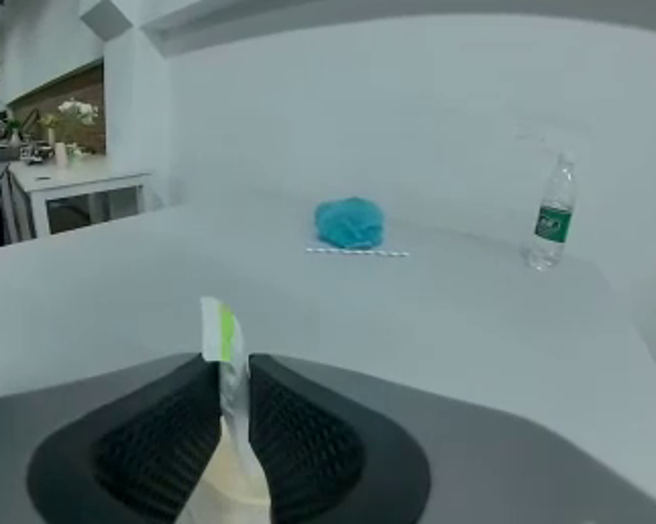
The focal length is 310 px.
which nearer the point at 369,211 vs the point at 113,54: point at 369,211
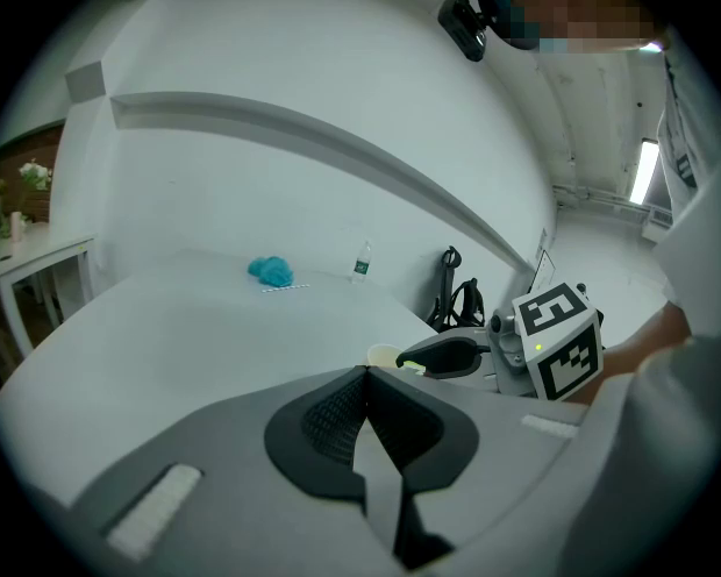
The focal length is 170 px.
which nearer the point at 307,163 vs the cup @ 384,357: cup @ 384,357
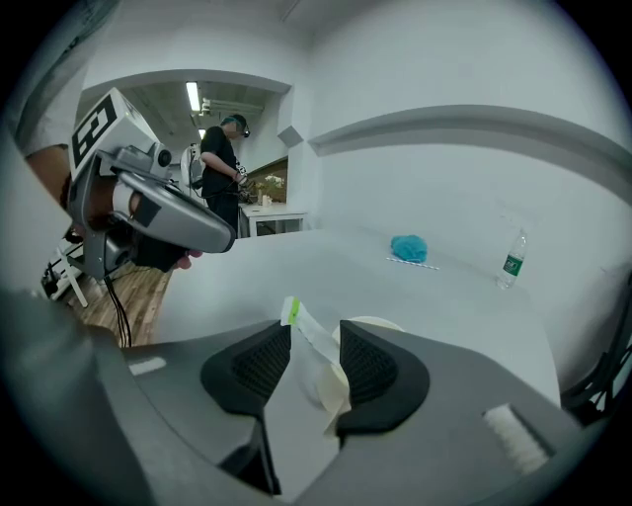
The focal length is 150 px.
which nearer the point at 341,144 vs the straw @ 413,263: straw @ 413,263
